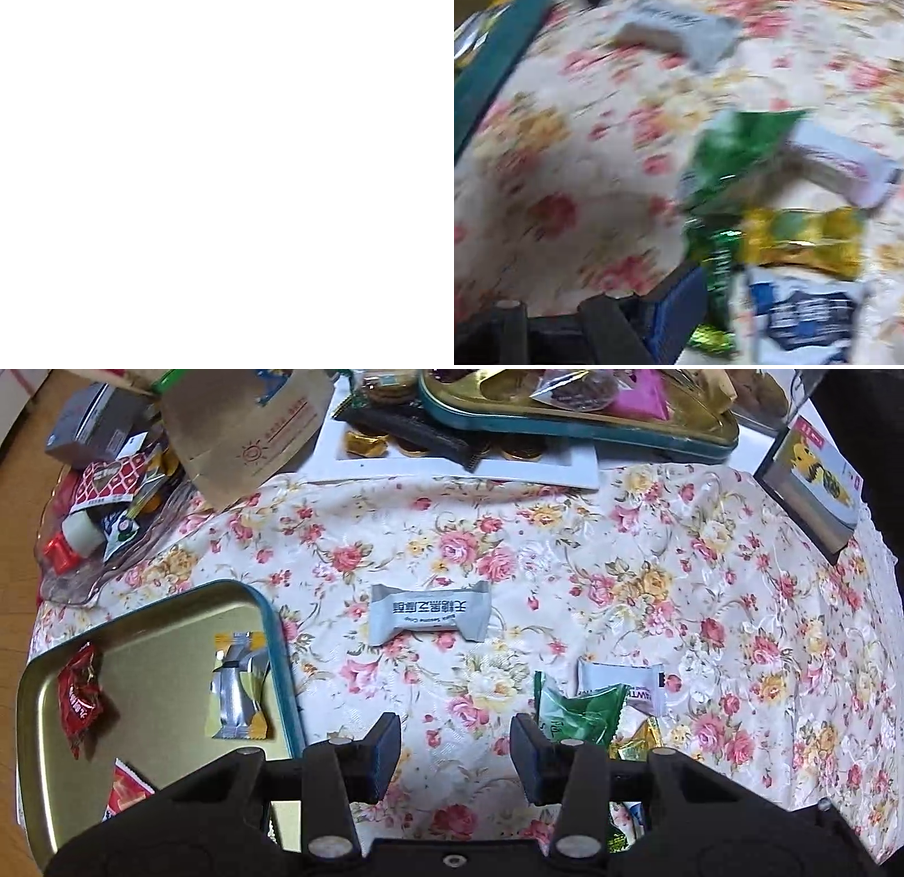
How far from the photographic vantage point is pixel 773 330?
171mm

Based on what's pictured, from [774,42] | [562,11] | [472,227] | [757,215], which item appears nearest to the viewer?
[757,215]

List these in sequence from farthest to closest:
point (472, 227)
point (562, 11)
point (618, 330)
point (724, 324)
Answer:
point (562, 11)
point (472, 227)
point (724, 324)
point (618, 330)

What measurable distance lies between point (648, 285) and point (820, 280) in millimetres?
70

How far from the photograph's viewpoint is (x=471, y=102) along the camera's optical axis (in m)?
0.28

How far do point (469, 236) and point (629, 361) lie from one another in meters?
0.19

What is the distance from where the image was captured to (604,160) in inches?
10.15

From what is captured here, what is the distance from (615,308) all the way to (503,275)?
0.495 ft

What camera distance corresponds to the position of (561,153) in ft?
0.87

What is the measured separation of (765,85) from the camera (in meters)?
0.27

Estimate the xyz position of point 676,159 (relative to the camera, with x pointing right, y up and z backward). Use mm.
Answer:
(-1, 11, -251)

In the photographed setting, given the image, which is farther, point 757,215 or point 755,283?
point 757,215

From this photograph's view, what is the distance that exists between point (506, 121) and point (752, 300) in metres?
0.18

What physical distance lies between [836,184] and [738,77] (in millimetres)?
90

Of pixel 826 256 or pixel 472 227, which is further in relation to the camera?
pixel 472 227

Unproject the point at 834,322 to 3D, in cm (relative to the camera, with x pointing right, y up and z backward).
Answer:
(5.2, -4.9, -17.0)

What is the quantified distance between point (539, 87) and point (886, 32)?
211mm

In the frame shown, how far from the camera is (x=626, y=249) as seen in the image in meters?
0.23

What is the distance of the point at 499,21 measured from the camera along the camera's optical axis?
0.957 ft

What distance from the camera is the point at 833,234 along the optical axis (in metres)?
0.20

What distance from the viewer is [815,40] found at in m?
0.29

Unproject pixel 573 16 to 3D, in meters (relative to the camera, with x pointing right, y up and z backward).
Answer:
(-0.076, 0.110, -0.339)

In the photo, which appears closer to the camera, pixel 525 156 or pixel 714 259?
pixel 714 259
